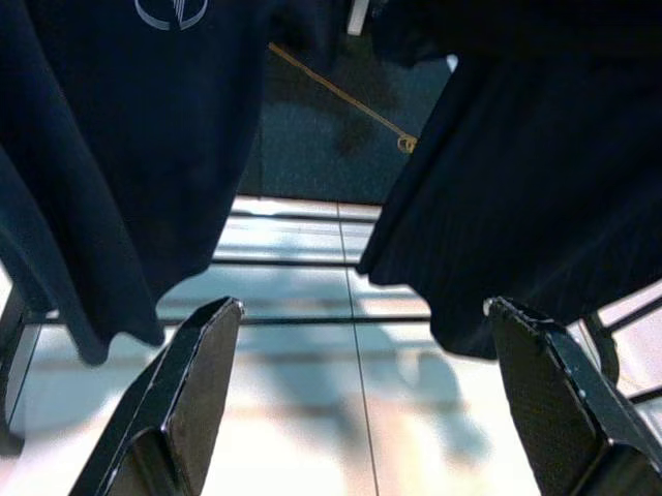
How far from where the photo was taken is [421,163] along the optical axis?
501mm

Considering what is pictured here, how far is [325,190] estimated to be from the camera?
105.6 centimetres

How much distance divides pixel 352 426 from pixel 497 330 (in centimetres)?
70.0

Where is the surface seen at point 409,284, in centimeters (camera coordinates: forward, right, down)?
(67.4, 11.9, 6.0)

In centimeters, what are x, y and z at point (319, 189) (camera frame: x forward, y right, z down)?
(105.6, -3.9, -14.4)

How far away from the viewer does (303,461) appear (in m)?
0.701

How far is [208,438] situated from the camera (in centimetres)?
8.3

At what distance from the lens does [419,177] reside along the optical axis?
51.3 cm

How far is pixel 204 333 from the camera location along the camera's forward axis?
8.5 cm

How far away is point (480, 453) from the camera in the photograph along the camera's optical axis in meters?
0.759

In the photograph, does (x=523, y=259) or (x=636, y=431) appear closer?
(x=636, y=431)

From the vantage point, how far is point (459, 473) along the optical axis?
73.6 cm

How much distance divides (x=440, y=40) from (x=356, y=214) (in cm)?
65.9

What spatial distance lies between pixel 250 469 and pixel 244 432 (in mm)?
58

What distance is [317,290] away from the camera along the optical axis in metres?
0.861

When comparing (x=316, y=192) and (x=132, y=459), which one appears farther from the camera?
(x=316, y=192)

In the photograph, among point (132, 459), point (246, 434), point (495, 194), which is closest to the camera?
point (132, 459)

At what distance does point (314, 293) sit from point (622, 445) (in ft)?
2.628

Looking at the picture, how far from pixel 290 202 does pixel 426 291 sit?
0.457 m

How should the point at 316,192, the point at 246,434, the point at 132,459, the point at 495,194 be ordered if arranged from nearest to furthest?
the point at 132,459 < the point at 495,194 < the point at 246,434 < the point at 316,192

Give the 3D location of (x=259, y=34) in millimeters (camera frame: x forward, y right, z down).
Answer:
(353, -63, -179)

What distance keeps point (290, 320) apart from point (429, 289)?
0.958ft
